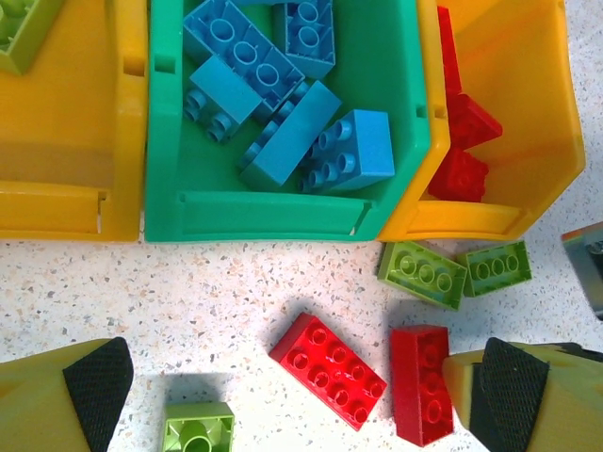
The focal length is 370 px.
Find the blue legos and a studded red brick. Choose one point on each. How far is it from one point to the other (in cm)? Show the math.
Blue legos: pixel (283, 141), depth ≈ 18.8 cm
Studded red brick: pixel (330, 369), depth ≈ 20.1 cm
Offset across the image ≈ 12.5 cm
Depth offset = 20.1 - 18.8 = 1.3 cm
Straight-line distance = √(offset across the image² + depth offset²) = √(12.5² + 1.3²) = 12.6 cm
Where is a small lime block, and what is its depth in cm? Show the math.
Location: (198, 431)
Edge pixels: (164, 426), (233, 426)
Apparent size = 233 - 164 = 69 px
True size ≈ 3.1 cm
Distance from the camera = focal length × true size / apparent size = 370 × 3.1 / 69 = 16.6 cm
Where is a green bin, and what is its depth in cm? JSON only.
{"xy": [264, 212], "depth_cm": 17.2}
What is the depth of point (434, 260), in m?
0.253
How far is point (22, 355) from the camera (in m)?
0.164
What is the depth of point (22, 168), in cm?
16.9
